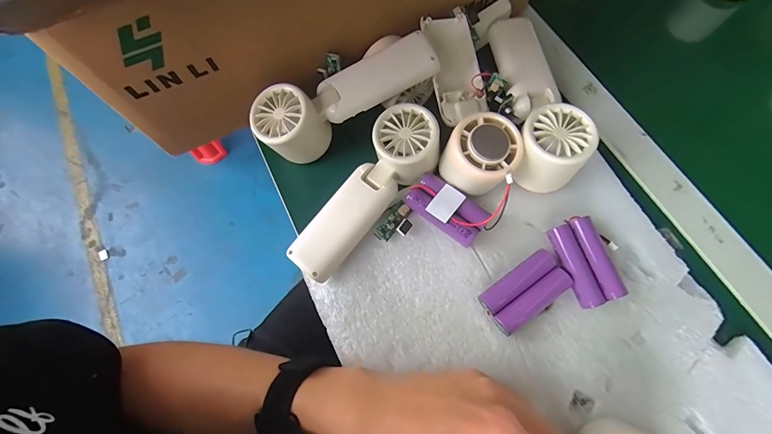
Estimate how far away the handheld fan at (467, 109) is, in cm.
30.9
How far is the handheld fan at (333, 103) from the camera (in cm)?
31.9
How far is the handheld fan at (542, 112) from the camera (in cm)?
31.9
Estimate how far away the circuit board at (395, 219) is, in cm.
30.4
